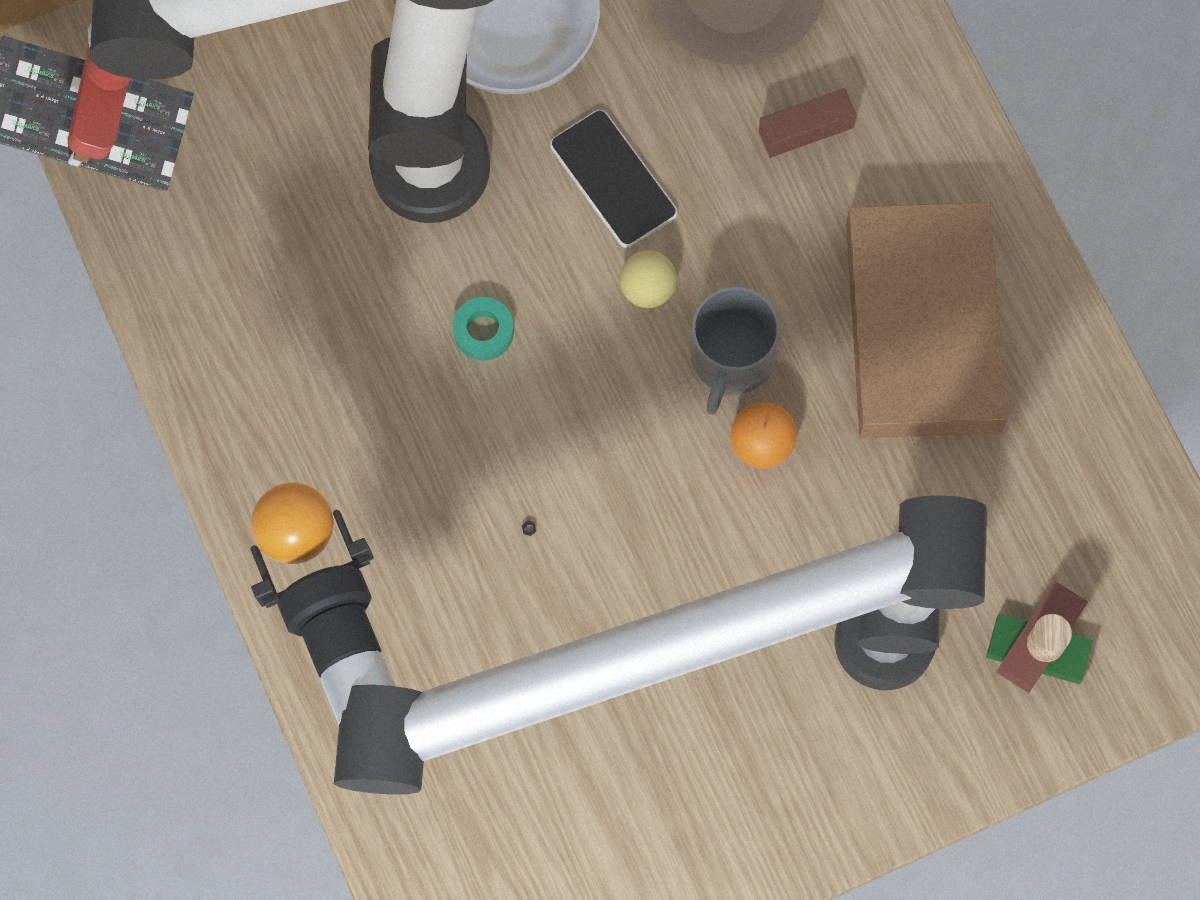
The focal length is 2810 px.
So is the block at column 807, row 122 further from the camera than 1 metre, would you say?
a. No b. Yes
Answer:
b
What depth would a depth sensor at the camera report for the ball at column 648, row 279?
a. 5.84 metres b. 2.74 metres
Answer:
b
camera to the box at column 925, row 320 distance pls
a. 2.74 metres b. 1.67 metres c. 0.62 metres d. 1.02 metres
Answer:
a
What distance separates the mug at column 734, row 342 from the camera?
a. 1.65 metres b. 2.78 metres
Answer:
b
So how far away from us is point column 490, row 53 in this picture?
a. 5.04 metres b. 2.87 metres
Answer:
b
